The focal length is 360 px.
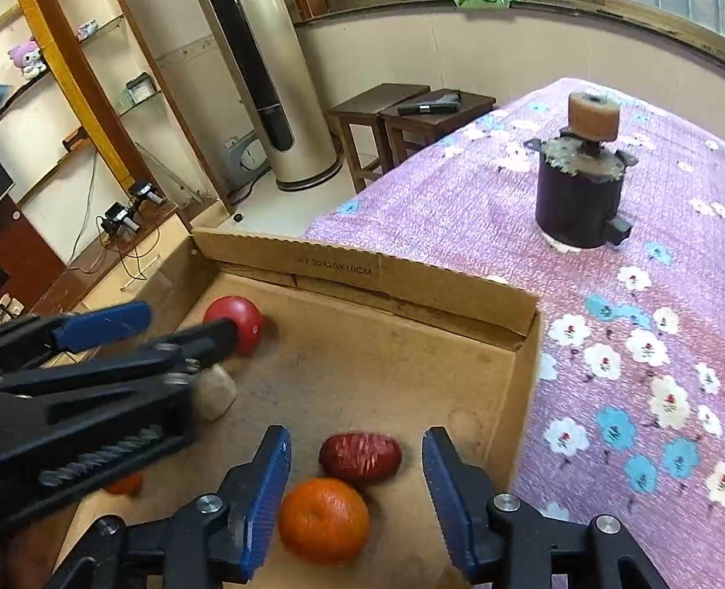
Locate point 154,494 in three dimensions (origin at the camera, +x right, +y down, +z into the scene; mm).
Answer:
(-106, 98, 138)

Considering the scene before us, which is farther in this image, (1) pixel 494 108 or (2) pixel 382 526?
(1) pixel 494 108

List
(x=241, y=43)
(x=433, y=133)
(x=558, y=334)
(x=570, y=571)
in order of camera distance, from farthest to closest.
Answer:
1. (x=241, y=43)
2. (x=433, y=133)
3. (x=558, y=334)
4. (x=570, y=571)

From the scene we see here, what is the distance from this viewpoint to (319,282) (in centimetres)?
19.4

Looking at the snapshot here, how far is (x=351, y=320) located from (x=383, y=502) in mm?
93

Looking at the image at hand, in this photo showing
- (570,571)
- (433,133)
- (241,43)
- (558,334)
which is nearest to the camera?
(570,571)

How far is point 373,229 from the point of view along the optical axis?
237 millimetres

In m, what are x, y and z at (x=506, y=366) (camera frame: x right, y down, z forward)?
(0.068, 0.032, 0.156)

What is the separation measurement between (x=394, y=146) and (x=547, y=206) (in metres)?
1.163

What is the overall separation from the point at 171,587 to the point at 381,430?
114 mm

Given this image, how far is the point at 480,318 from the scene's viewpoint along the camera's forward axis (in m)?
0.154

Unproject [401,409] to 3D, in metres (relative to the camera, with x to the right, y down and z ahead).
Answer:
(0.018, 0.050, 0.152)

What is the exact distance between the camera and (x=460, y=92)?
1.151 m

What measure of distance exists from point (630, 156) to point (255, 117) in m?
1.780

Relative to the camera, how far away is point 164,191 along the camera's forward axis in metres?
1.666

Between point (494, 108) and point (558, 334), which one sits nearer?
point (558, 334)

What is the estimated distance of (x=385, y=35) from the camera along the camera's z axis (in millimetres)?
1252

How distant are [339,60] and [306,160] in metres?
0.565

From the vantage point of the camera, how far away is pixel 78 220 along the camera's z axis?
141.2cm

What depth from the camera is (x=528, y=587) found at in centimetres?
4.4

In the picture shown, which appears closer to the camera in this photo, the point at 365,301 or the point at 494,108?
the point at 365,301

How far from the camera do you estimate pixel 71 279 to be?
1.328m

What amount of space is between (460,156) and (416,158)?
0.122 feet
